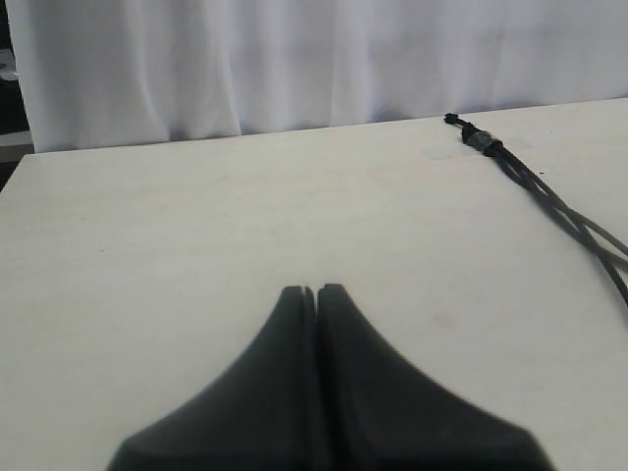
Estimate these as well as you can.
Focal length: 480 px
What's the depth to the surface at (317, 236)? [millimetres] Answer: 467 mm
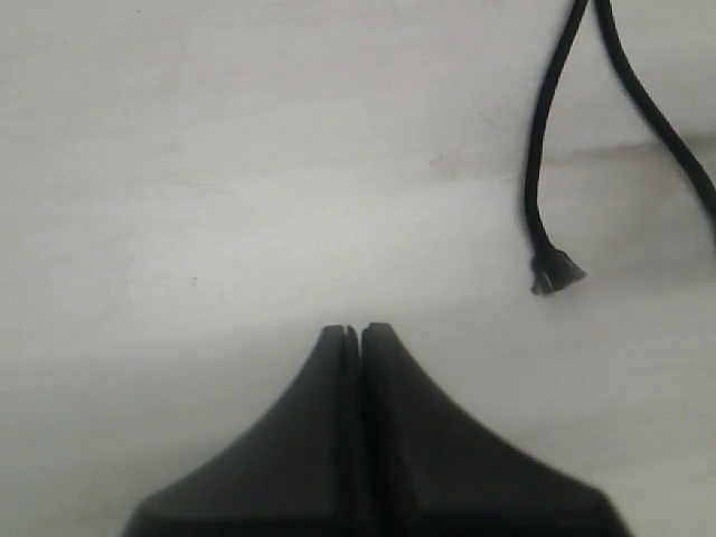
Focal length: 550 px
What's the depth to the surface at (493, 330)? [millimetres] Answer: 282 mm
